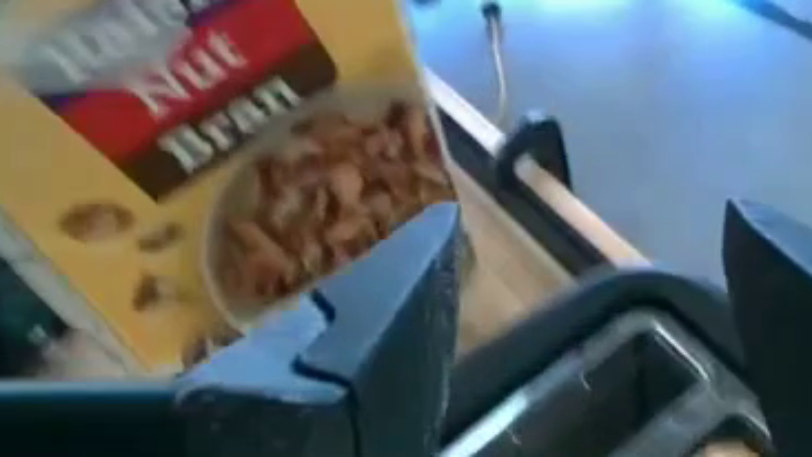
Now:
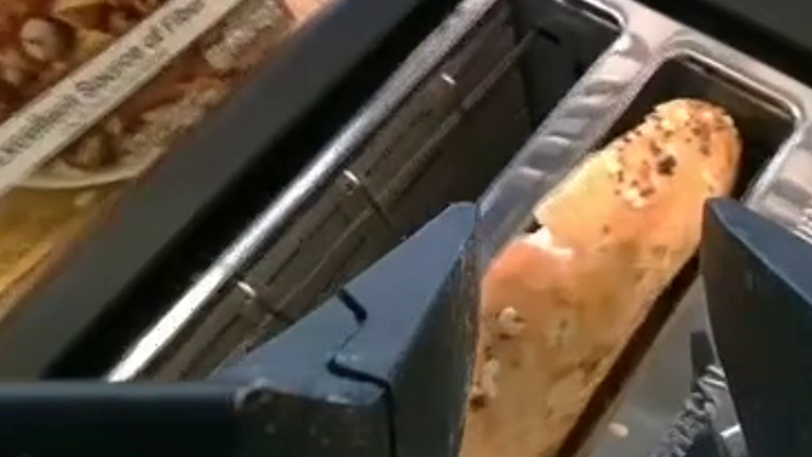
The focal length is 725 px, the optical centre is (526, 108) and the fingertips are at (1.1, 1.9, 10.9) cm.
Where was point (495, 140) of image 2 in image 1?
[610, 426]
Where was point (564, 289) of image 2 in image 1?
out of view
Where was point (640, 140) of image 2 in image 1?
out of view
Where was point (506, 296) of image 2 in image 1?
out of view
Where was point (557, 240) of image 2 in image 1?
out of view
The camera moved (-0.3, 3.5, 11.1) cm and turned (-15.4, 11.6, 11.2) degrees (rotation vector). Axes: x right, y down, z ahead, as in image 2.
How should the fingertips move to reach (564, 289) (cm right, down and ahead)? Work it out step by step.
Same point in image 1: out of view, so can't triangulate
Depth by eye ≈ 11.6 cm
Right of the camera = (x − centre x) × depth / focal length = (564 − 526) × 11.6 / 725 = 0.6 cm
Down from the camera = (y − centre y) × depth / focal length = (289 − 108) × 11.6 / 725 = 2.9 cm
From the fingertips = (right, down, depth) − fingertips = (0.6, 2.9, 11.6) − (1.1, 1.9, 10.9) = (-0.5, 1.0, 0.7) cm
Between the fingers? maybe
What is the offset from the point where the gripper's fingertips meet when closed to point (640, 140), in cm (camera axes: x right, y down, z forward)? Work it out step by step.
Same point in image 1: out of view, so can't triangulate
Depth by eye ≈ 13.2 cm
Right of the camera = (x − centre x) × depth / focal length = (640 − 526) × 13.2 / 725 = 2.1 cm
Down from the camera = (y − centre y) × depth / focal length = (140 − 108) × 13.2 / 725 = 0.6 cm
From the fingertips = (right, down, depth) − fingertips = (2.1, 0.6, 13.2) − (1.1, 1.9, 10.9) = (1.0, -1.3, 2.3) cm
Between the fingers? no
